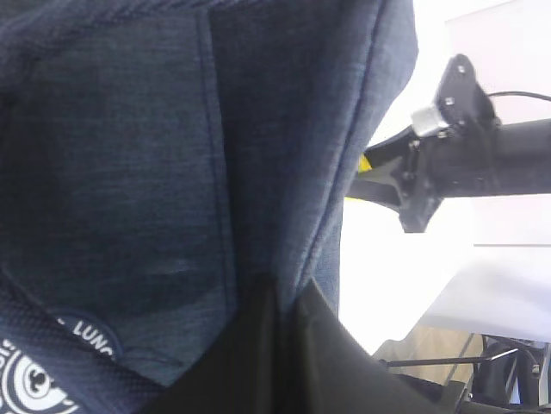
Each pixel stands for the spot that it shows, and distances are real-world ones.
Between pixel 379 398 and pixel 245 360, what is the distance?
0.024 metres

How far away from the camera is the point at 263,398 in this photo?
0.216 feet

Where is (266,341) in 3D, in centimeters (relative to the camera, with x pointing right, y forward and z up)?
(-0.2, 8.4, -2.9)

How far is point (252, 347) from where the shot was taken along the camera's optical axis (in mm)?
80

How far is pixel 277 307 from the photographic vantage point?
10.0cm

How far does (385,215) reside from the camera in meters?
0.559

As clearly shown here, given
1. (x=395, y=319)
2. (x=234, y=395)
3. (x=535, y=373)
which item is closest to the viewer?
(x=234, y=395)

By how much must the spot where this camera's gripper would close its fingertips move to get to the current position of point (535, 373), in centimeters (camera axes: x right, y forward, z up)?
(92.3, 139.7, -60.5)

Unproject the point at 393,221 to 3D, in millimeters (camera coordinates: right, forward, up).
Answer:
(161, 577, -38)

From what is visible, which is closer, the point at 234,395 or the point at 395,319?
the point at 234,395

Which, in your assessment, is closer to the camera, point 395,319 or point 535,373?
point 395,319

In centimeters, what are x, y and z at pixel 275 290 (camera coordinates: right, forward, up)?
(0.0, 10.5, -2.4)

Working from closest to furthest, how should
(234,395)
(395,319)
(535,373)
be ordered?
(234,395) < (395,319) < (535,373)

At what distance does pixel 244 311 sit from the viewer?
0.094 meters

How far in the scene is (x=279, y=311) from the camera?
10.0cm

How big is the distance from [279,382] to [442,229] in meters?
0.681

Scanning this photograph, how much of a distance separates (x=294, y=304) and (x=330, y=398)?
1.40 inches

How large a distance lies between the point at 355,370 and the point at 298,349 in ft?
0.051

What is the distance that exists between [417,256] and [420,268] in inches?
0.89

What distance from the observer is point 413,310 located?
0.609 meters

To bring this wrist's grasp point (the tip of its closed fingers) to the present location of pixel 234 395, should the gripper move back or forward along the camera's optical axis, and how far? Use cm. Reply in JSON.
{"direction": "back", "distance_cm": 5.5}

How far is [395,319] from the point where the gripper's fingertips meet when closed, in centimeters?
49.2

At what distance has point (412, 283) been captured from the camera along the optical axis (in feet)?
2.012

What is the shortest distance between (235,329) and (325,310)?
21mm

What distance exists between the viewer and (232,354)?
0.255ft
